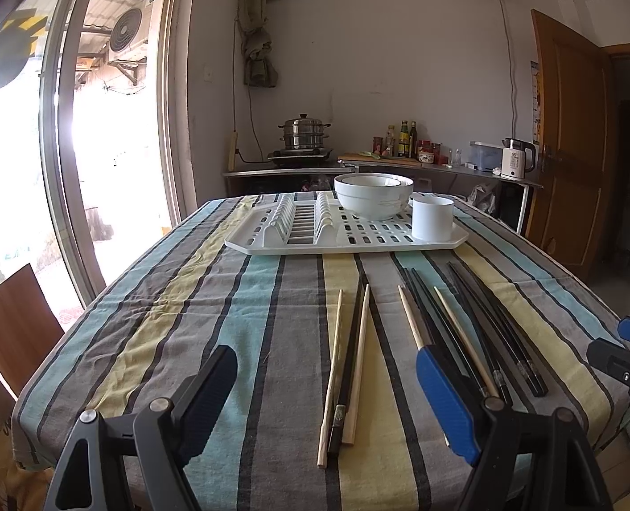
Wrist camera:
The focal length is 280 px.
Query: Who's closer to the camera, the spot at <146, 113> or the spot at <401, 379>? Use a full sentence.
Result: In this photo, of the spot at <146, 113> and the spot at <401, 379>, the one closer to the camera is the spot at <401, 379>.
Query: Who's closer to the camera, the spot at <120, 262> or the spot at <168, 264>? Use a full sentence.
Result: In this photo, of the spot at <120, 262> and the spot at <168, 264>, the one closer to the camera is the spot at <168, 264>.
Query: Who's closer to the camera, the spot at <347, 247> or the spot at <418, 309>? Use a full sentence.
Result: In this photo, of the spot at <347, 247> and the spot at <418, 309>, the one closer to the camera is the spot at <418, 309>.
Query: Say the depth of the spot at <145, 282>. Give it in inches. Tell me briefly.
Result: The camera depth at the spot at <145, 282> is 13.2 in.
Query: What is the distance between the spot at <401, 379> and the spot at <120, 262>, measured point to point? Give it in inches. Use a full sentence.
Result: From the spot at <401, 379> to the spot at <120, 262> it is 106.3 in.
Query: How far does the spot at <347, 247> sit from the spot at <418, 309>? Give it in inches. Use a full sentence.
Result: Going straight from the spot at <418, 309> to the spot at <347, 247> covers 5.6 in.
